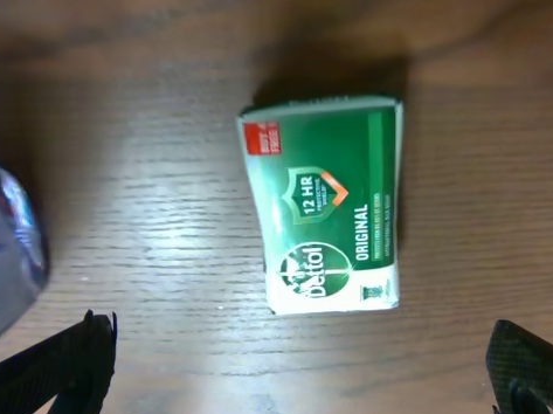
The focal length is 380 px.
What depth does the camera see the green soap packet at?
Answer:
Roughly 5.0 inches.
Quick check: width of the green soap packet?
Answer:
Roughly 2.0 inches.
